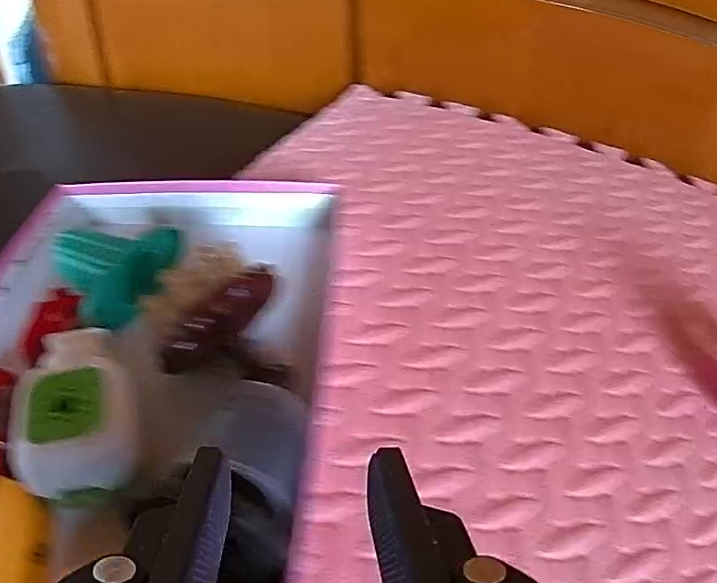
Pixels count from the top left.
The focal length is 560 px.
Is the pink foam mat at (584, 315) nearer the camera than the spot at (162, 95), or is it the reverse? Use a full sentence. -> Comparing the pink foam mat at (584, 315) with the spot at (162, 95), the nearer to the camera is the pink foam mat at (584, 315).
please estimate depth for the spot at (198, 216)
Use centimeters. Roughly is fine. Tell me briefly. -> The scene depth at the spot at (198, 216) is 34 cm.
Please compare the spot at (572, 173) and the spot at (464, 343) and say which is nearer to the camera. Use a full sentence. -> In the depth comparison of the spot at (572, 173) and the spot at (464, 343), the closer one is the spot at (464, 343).
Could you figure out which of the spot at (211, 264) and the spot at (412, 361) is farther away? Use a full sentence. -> Of the pair the spot at (211, 264) and the spot at (412, 361), the one farther out is the spot at (412, 361).
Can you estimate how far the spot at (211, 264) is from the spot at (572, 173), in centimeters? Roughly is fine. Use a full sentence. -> distance from the spot at (572, 173) to the spot at (211, 264) is roughly 30 cm
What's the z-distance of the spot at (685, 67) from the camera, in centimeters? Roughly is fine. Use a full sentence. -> The camera sees the spot at (685, 67) at a depth of 37 cm.
